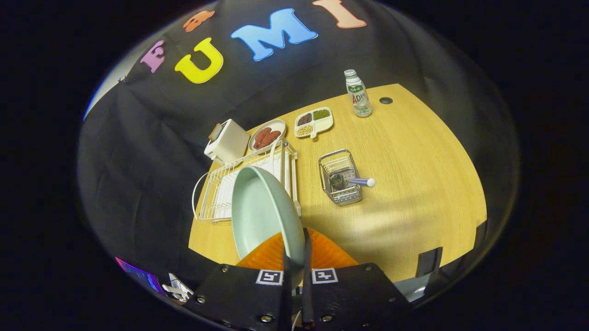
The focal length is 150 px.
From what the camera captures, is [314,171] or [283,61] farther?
[283,61]

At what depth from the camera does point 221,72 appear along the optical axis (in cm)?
54.4

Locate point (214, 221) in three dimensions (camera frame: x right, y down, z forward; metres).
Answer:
(-0.349, 0.237, 0.524)

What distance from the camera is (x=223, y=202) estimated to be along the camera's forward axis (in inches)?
21.57

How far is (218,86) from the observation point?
2.023ft

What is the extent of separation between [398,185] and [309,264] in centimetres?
30.7

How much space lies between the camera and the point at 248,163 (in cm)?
62.2

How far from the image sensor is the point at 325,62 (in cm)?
53.5

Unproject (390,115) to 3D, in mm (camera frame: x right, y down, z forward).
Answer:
(316, -221, 417)

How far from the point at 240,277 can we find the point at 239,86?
0.876m

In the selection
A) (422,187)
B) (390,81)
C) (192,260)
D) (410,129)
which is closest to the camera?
(422,187)

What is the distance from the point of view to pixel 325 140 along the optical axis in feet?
1.611

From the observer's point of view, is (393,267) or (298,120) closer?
(393,267)

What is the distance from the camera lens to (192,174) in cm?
89.3

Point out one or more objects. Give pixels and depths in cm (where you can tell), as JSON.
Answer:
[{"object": "pale green plate", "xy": [262, 211], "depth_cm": 21.9}, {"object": "white wire dish rack", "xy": [224, 195]}, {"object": "worktop", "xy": [414, 184], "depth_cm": 26.9}, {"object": "small wire basket", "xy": [340, 177]}, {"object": "white toaster", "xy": [226, 141], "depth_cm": 59.6}]

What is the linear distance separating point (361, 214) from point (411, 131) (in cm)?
31.8

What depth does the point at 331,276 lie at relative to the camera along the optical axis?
0.199 feet

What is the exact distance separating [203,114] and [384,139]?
98.1 centimetres
